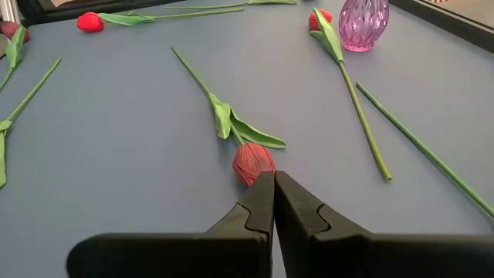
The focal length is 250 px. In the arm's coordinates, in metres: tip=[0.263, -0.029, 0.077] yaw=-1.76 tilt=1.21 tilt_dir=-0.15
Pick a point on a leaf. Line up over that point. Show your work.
Leaf: at (249, 132)
Where the gripper would land: (280, 259)
Gap right in the picture ≈ -0.020 m
Gap up in the picture ≈ 0.116 m
Picture right, in the arm's axes = (cos(yaw), sin(yaw)) = (cos(-1.76), sin(-1.76)) = (-0.188, -0.982)
Picture up, in the arm's axes = (-sin(yaw), cos(yaw)) = (0.982, -0.188)
Move = gap right × picture right + gap up × picture up = -0.020 × (-0.188, -0.982) + 0.116 × (0.982, -0.188) = (0.118, -0.002) m
Target = tip + move = (0.263, -0.029) + (0.118, -0.002) = (0.381, -0.031) m
Distance to move = √(0.118² + (-0.002)²) = 0.118 m
Lined up already (within 0.02 m)? 0.118 ≥ 0.02, so no
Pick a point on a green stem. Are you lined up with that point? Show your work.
Green stem: at (378, 157)
Where the gripper would land: (280, 259)
Gap right in the picture ≈ 0.090 m
Gap up in the picture ≈ 0.079 m
Picture right, in the arm's axes = (cos(yaw), sin(yaw)) = (cos(-1.76), sin(-1.76)) = (-0.188, -0.982)
Picture up, in the arm's axes = (-sin(yaw), cos(yaw)) = (0.982, -0.188)
Move = gap right × picture right + gap up × picture up = 0.090 × (-0.188, -0.982) + 0.079 × (0.982, -0.188) = (0.061, -0.103) m
Target = tip + move = (0.263, -0.029) + (0.061, -0.103) = (0.324, -0.132) m
Distance to move = √(0.061² + (-0.103)²) = 0.120 m
Lined up (within 0.02 m)? 0.120 ≥ 0.02, so no
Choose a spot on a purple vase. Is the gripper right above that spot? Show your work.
Purple vase: at (364, 15)
Where the gripper would land: (280, 259)
Gap right in the picture ≈ 0.131 m
Gap up in the picture ≈ 0.268 m
Picture right, in the arm's axes = (cos(yaw), sin(yaw)) = (cos(-1.76), sin(-1.76)) = (-0.188, -0.982)
Picture up, in the arm's axes = (-sin(yaw), cos(yaw)) = (0.982, -0.188)
Move = gap right × picture right + gap up × picture up = 0.131 × (-0.188, -0.982) + 0.268 × (0.982, -0.188) = (0.239, -0.179) m
Target = tip + move = (0.263, -0.029) + (0.239, -0.179) = (0.502, -0.208) m
Distance to move = √(0.239² + (-0.179)²) = 0.299 m
Lined up (within 0.02 m)? 0.299 ≥ 0.02, so no
